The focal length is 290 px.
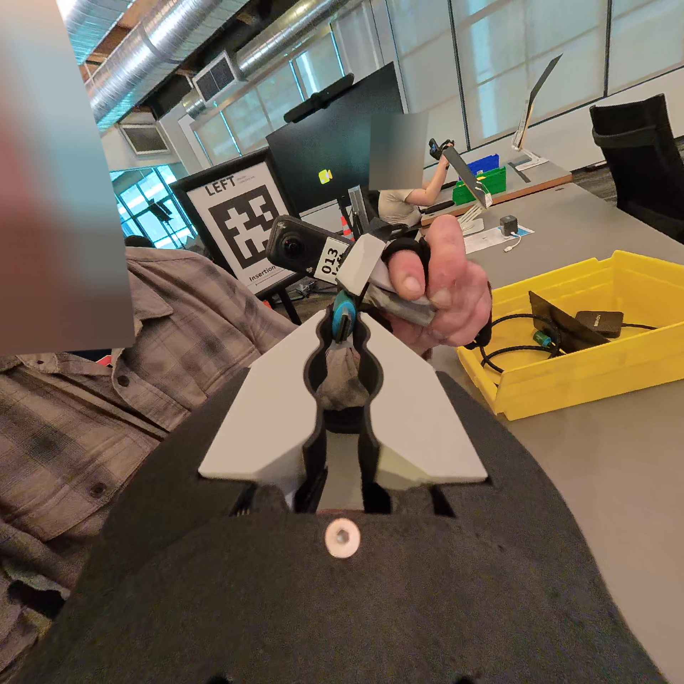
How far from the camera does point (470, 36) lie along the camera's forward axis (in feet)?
11.821

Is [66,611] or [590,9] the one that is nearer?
[66,611]

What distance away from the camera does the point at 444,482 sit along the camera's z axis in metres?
0.063

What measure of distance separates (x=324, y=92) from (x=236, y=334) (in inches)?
146.13

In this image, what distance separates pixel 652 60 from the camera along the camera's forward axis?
325.8 centimetres

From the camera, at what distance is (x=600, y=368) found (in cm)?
34.4

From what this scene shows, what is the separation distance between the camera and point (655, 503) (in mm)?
276

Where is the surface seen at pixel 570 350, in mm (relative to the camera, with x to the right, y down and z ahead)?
(357, 13, 449)

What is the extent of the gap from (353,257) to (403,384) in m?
0.088

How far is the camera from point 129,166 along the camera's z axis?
4472 millimetres

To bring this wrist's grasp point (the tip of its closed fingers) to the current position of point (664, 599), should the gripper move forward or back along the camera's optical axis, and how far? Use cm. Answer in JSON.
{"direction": "forward", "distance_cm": 7.4}

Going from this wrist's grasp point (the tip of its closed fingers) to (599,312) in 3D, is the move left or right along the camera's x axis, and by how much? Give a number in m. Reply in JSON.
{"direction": "right", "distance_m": 0.442}

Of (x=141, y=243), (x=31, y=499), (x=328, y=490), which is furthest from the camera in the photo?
(x=141, y=243)

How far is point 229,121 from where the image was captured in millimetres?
4912

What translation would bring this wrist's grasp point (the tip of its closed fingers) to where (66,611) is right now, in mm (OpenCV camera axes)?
(-43, 57, -108)

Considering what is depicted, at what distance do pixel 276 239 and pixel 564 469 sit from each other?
398 mm

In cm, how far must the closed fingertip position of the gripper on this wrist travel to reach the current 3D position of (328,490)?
35.0

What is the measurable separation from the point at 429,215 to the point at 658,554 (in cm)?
189.1

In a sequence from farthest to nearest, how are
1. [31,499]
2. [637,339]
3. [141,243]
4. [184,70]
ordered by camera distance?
[184,70], [141,243], [637,339], [31,499]

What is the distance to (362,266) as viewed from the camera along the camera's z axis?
141 millimetres

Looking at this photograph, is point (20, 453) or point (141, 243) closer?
point (20, 453)

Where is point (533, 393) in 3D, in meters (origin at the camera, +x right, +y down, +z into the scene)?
(0.246, 0.065, 0.367)

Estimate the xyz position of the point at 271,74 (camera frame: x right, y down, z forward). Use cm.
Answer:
(-106.9, -405.7, 436.1)

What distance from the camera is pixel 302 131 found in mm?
3435

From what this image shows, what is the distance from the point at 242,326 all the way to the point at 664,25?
5.659 m

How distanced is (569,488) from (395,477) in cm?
35.9

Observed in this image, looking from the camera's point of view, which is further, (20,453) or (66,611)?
(20,453)
